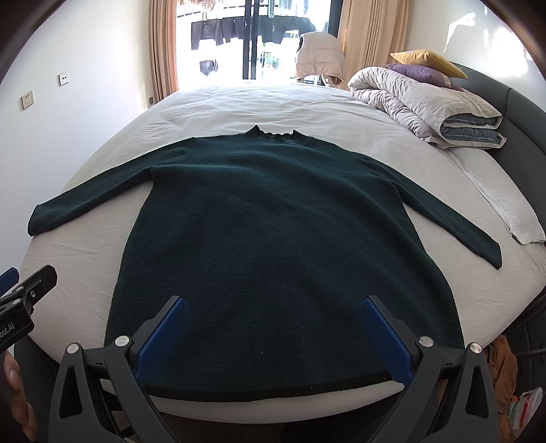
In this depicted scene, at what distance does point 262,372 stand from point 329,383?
2.67 inches

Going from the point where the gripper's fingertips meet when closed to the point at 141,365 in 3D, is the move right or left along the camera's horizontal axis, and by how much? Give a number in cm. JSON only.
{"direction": "left", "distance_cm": 5.3}

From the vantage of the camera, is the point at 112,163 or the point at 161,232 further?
the point at 112,163

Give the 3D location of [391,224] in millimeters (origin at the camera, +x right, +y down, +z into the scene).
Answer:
(187, -19, 296)

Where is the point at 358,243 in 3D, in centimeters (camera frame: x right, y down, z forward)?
(11.8, 1.0, 27.8)

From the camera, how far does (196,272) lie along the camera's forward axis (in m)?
0.23

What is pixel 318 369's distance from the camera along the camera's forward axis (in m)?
0.17

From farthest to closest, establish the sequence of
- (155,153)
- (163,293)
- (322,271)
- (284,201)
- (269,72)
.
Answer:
1. (269,72)
2. (155,153)
3. (284,201)
4. (322,271)
5. (163,293)

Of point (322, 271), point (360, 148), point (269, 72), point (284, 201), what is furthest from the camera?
point (269, 72)

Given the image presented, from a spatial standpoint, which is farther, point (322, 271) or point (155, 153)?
point (155, 153)

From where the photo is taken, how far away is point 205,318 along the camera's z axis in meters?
0.20

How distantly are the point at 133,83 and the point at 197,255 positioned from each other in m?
2.24

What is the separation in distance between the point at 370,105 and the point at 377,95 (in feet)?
0.33

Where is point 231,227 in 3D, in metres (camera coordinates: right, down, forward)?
(-0.057, -0.012, 0.275)

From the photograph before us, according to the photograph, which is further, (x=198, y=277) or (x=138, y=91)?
(x=138, y=91)

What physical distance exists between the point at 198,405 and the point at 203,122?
68.3 centimetres

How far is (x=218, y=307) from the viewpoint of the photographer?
0.20 m

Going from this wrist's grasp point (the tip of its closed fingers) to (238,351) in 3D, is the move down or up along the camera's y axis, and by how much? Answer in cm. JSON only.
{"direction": "down", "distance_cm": 7.4}

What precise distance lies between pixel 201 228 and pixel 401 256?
11.36 inches

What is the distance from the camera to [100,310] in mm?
176

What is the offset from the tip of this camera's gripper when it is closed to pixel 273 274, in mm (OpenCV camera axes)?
(-1, 6, 106)

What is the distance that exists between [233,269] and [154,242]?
11.4 cm

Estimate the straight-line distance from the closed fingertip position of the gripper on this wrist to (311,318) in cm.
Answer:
9.8

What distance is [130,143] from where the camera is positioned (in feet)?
1.50

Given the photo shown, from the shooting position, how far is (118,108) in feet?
3.94

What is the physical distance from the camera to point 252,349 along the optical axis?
0.592 feet

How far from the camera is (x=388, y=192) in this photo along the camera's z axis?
35.3 cm
